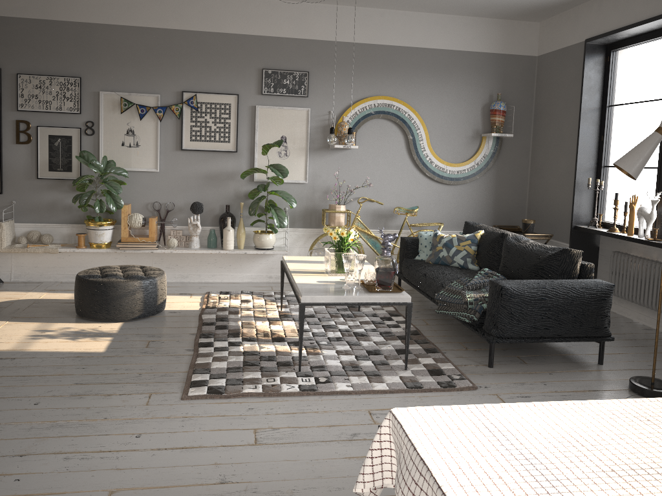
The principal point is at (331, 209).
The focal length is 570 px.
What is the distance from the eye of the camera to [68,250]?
558cm

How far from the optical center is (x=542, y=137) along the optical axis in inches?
251

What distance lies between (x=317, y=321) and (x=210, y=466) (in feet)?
7.49

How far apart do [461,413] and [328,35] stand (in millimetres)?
5323

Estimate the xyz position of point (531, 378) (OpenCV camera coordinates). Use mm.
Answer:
(1296, 1098, 3694)

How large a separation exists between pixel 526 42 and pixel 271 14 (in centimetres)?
289

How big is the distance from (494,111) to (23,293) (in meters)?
5.13

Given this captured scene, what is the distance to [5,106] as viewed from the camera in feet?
18.5

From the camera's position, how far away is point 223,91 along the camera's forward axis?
5983mm

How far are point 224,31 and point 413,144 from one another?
2348 millimetres

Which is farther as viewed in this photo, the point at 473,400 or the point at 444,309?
the point at 444,309

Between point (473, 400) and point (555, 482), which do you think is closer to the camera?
point (555, 482)

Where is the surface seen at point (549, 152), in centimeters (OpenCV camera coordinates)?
(238, -61, 622)

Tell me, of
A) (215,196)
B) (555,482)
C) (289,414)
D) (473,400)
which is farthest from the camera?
(215,196)

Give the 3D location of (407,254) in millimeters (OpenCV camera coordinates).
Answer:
(777, 466, 5805)

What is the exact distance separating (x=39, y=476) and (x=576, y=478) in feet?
7.25

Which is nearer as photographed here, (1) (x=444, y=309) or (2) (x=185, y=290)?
(1) (x=444, y=309)

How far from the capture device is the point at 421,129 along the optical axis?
6.34 metres

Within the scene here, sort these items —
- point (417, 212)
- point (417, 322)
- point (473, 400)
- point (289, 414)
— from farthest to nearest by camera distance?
point (417, 212)
point (417, 322)
point (473, 400)
point (289, 414)

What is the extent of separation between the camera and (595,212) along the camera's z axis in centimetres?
556

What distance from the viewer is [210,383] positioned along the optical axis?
131 inches

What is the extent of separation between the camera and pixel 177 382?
3.41 metres

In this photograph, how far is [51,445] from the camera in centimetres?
263
